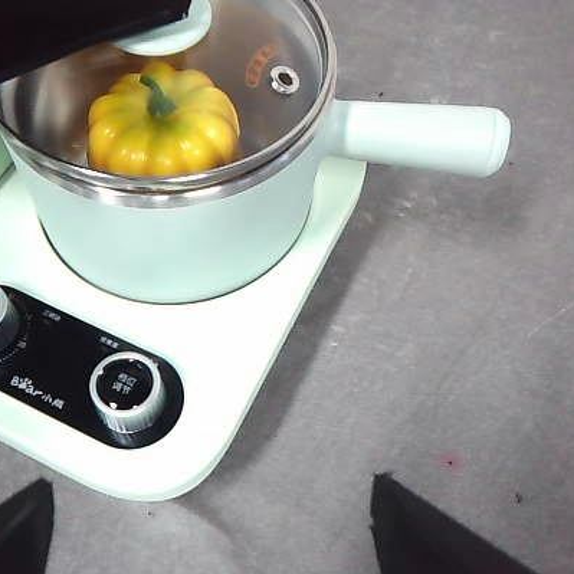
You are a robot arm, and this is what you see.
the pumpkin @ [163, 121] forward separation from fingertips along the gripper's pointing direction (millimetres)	237
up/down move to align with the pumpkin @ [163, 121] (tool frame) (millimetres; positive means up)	58
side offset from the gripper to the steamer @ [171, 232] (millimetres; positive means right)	-17
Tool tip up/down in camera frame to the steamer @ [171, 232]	up
